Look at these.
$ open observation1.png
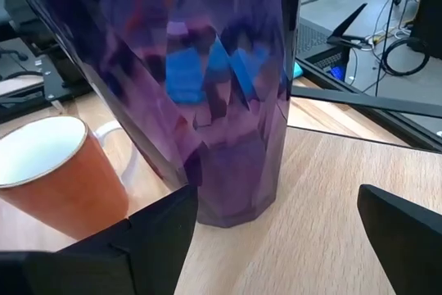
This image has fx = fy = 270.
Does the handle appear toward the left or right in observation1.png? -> left
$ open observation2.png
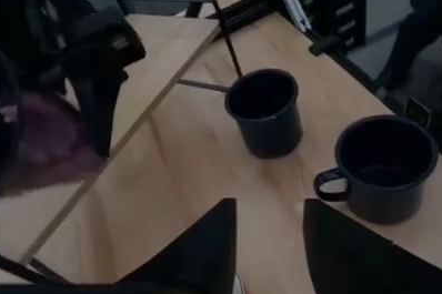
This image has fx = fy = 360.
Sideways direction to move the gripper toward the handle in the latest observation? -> right
